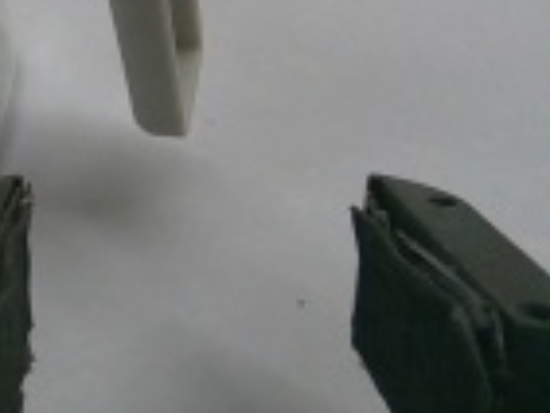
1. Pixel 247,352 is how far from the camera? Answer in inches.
5.6
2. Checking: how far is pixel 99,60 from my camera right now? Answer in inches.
6.9
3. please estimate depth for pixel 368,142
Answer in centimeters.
16.7
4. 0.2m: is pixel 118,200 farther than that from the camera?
no
